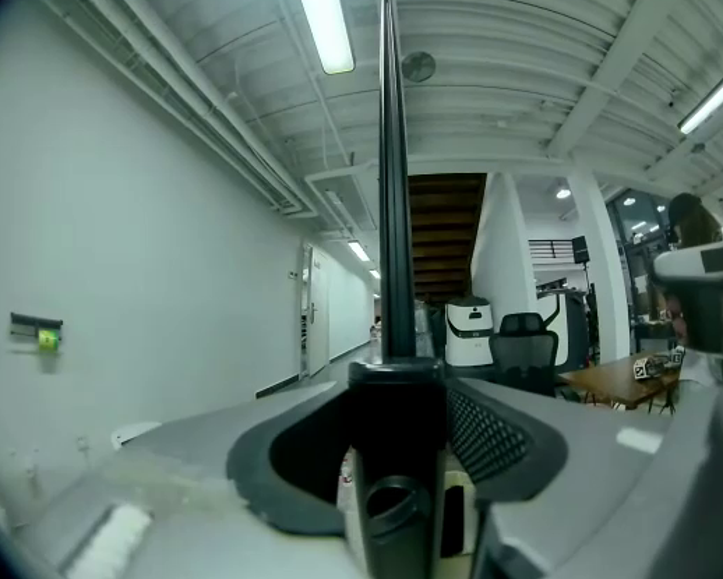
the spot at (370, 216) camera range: 2.9 m
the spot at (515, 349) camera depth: 1.3 m
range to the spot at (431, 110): 1.4 m
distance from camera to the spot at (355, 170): 1.9 m
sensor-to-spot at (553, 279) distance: 5.7 m
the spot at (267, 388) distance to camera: 2.3 m
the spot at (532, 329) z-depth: 1.2 m
